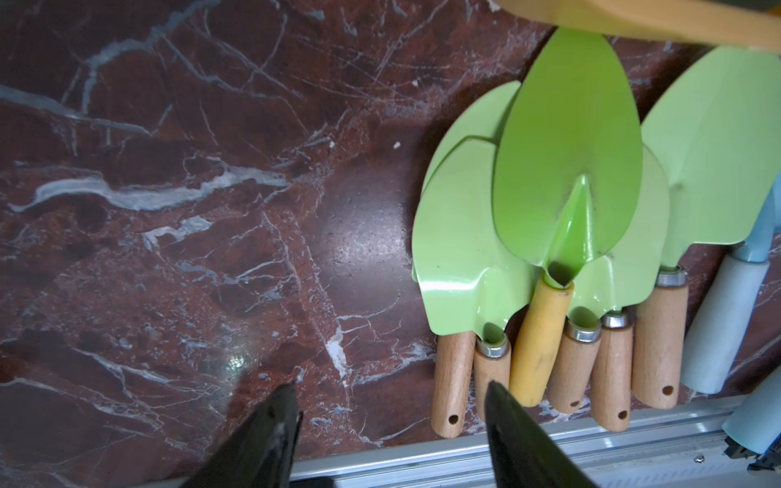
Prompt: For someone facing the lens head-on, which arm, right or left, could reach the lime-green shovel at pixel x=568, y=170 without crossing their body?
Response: left

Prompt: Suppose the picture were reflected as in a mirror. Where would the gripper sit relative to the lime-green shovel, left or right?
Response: right

